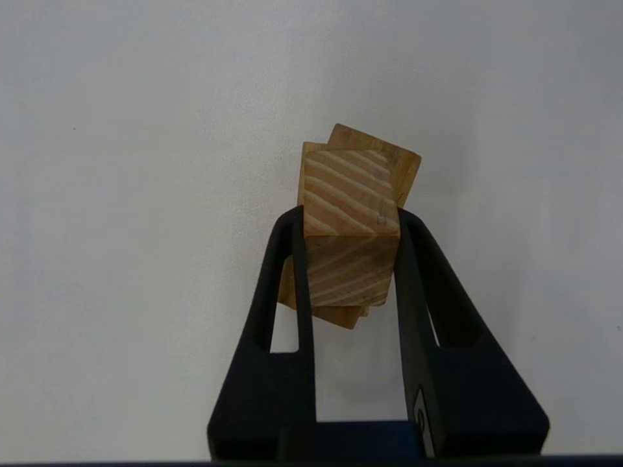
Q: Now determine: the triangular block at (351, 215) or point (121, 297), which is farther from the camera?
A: Point (121, 297)
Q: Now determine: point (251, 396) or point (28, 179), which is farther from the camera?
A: Point (28, 179)
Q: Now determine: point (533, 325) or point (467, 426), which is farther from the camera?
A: Point (533, 325)
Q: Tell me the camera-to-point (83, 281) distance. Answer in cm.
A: 17.0 centimetres
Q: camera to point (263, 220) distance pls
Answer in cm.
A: 17.0 centimetres
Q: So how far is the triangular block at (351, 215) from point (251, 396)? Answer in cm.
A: 5.9 centimetres
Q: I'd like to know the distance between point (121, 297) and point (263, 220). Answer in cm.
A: 6.6 centimetres
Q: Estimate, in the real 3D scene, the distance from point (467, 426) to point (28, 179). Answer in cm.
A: 17.9 centimetres
